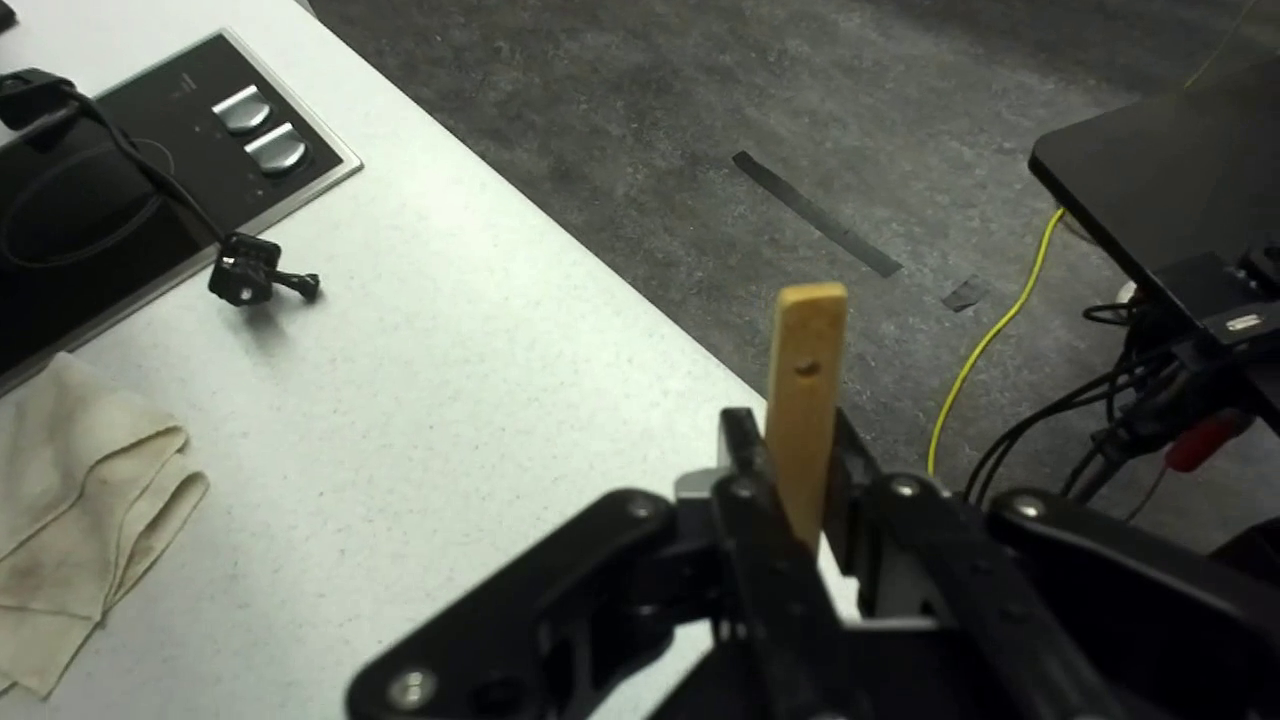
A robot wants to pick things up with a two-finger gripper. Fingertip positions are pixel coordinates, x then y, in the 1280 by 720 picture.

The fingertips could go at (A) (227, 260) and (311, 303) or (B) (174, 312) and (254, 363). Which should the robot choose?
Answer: A

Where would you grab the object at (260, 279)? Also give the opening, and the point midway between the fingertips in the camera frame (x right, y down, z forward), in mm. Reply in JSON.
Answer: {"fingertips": [[238, 324], [299, 252]], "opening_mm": 64, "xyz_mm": [-247, -48, 486]}

